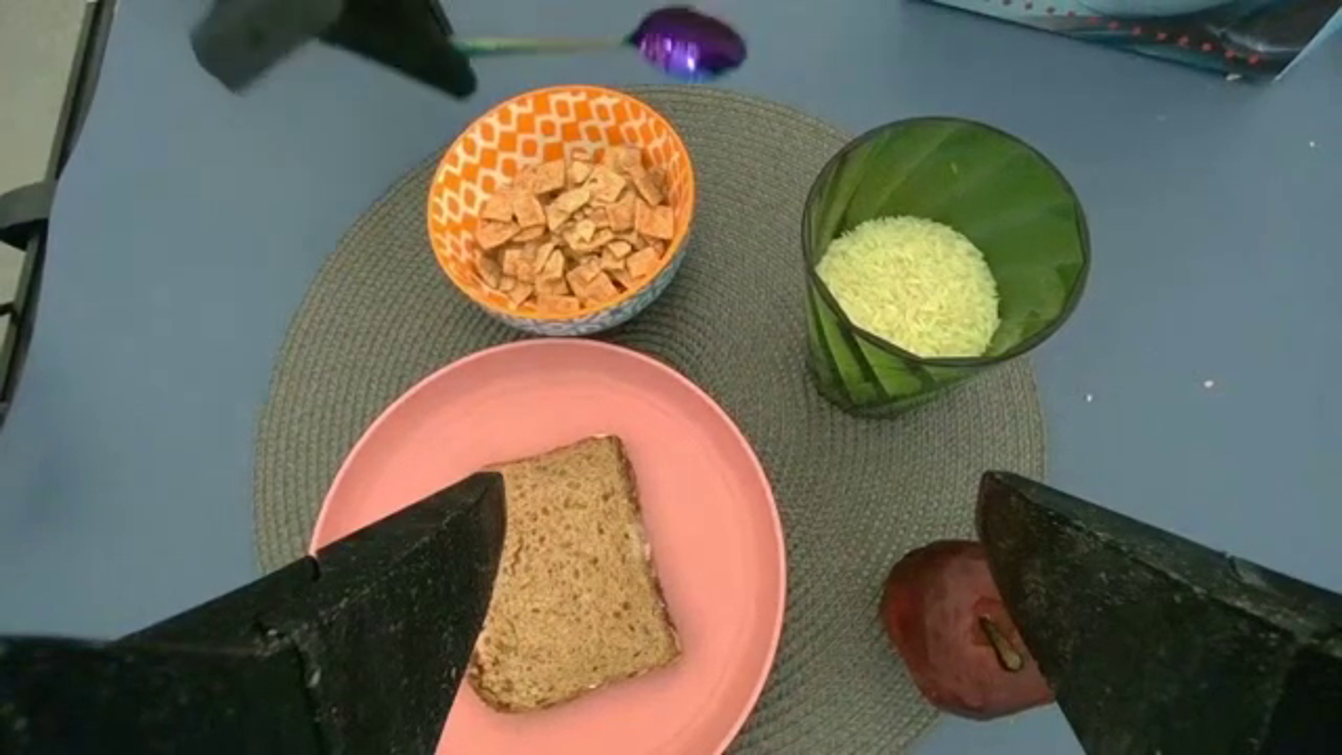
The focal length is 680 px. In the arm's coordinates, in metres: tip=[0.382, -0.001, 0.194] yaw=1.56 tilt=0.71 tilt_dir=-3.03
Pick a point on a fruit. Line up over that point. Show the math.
Fruit: pixel (953, 632)
Going straight down, the gripper lands at: (744, 573)
Offset right in the picture ≈ 0.066 m
Offset up in the picture ≈ -0.021 m
Picture right, in the arm's axes = (cos(yaw), sin(yaw)) = (cos(1.56), sin(1.56)) = (0.011, 1.000)
Picture up, in the arm's axes = (-sin(yaw), cos(yaw)) = (-1.000, 0.011)
Move = offset right × picture right + offset up × picture up = 0.066 × (0.011, 1.000) + (-0.021) × (-1.000, 0.011) = (0.022, 0.066) m
Target = tip + move = (0.382, -0.001) + (0.022, 0.066) = (0.404, 0.065) m
Length of the move = √(0.022² + 0.066²) = 0.070 m
Already lined up (within 0.02 m)? 0.070 ≥ 0.02, so no
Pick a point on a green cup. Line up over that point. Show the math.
Green cup: pixel (948, 170)
Going straight down, the gripper lands at: (744, 573)
Offset right in the picture ≈ 0.078 m
Offset up in the picture ≈ 0.135 m
Picture right, in the arm's axes = (cos(yaw), sin(yaw)) = (cos(1.56), sin(1.56)) = (0.011, 1.000)
Picture up, in the arm's axes = (-sin(yaw), cos(yaw)) = (-1.000, 0.011)
Move = offset right × picture right + offset up × picture up = 0.078 × (0.011, 1.000) + 0.135 × (-1.000, 0.011) = (-0.134, 0.079) m
Target = tip + move = (0.382, -0.001) + (-0.134, 0.079) = (0.248, 0.078) m
Length of the move = √((-0.134)² + 0.079²) = 0.156 m
Already lined up (within 0.02 m)? 0.156 ≥ 0.02, so no
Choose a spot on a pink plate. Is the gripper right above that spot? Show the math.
Pink plate: pixel (533, 395)
Going straight down, the gripper lands at: (744, 573)
Offset right in the picture ≈ -0.095 m
Offset up in the picture ≈ 0.080 m
Picture right, in the arm's axes = (cos(yaw), sin(yaw)) = (cos(1.56), sin(1.56)) = (0.011, 1.000)
Picture up, in the arm's axes = (-sin(yaw), cos(yaw)) = (-1.000, 0.011)
Move = offset right × picture right + offset up × picture up = -0.095 × (0.011, 1.000) + 0.080 × (-1.000, 0.011) = (-0.081, -0.094) m
Target = tip + move = (0.382, -0.001) + (-0.081, -0.094) = (0.301, -0.095) m
Length of the move = √((-0.081)² + (-0.094)²) = 0.124 m
Lined up (within 0.02 m)? 0.124 ≥ 0.02, so no
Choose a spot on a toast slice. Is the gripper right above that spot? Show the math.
Toast slice: pixel (579, 630)
Going straight down, the gripper lands at: (744, 573)
Offset right in the picture ≈ -0.069 m
Offset up in the picture ≈ -0.022 m
Picture right, in the arm's axes = (cos(yaw), sin(yaw)) = (cos(1.56), sin(1.56)) = (0.011, 1.000)
Picture up, in the arm's axes = (-sin(yaw), cos(yaw)) = (-1.000, 0.011)
Move = offset right × picture right + offset up × picture up = -0.069 × (0.011, 1.000) + (-0.022) × (-1.000, 0.011) = (0.021, -0.069) m
Target = tip + move = (0.382, -0.001) + (0.021, -0.069) = (0.403, -0.070) m
Length of the move = √(0.021² + (-0.069)²) = 0.072 m
Lined up (within 0.02 m)? 0.072 ≥ 0.02, so no
